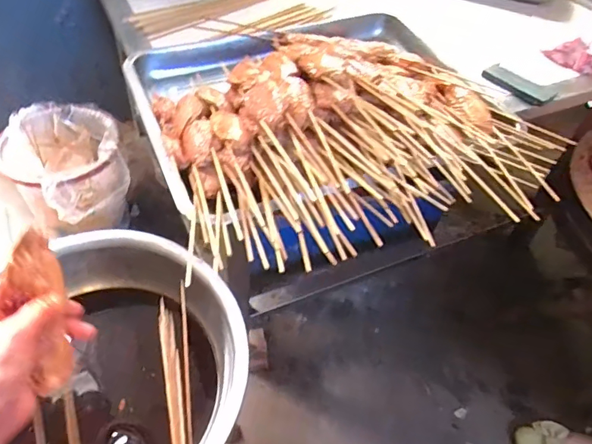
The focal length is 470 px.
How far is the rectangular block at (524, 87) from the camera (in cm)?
66.9
